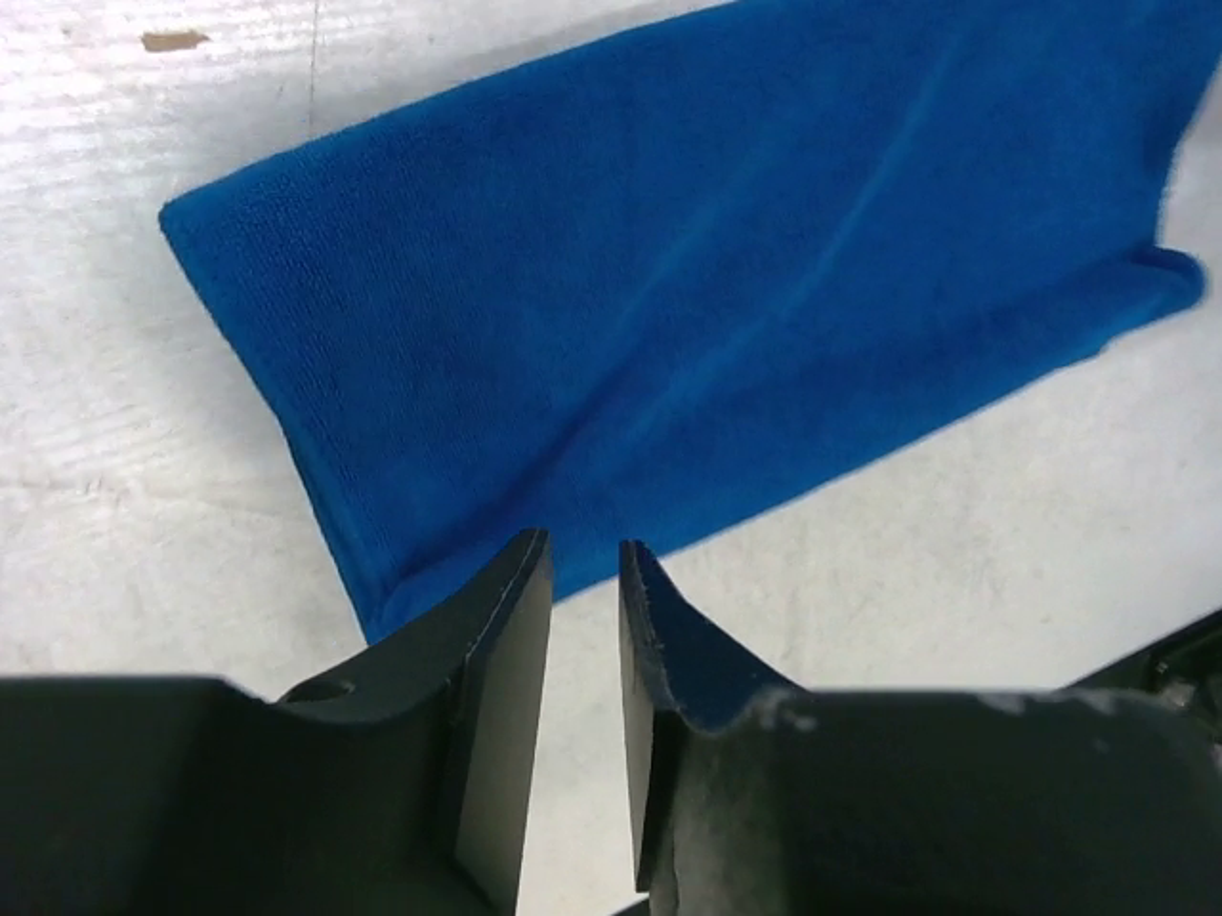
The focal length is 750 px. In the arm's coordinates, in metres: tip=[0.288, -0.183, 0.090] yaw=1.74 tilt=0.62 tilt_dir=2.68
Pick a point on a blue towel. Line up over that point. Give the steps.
Blue towel: at (642, 281)
Where the gripper would land: (500, 443)
Offset right in the image ~ 0.042 m
Offset up in the image ~ 0.042 m
Image right, in the arm's axes = (cos(yaw), sin(yaw)) = (cos(1.74), sin(1.74)) = (-0.168, 0.986)
Image up, in the arm's axes = (-sin(yaw), cos(yaw)) = (-0.986, -0.168)
Move = offset right * image right + offset up * image up = 0.042 * (-0.168, 0.986) + 0.042 * (-0.986, -0.168) = (-0.048, 0.034) m
New position = tip + move = (0.288, -0.183) + (-0.048, 0.034) = (0.240, -0.149) m
Length of the move = sqrt((-0.048)**2 + 0.034**2) = 0.059 m
Lined up already (within 0.02 m)? 0.059 >= 0.02, so no
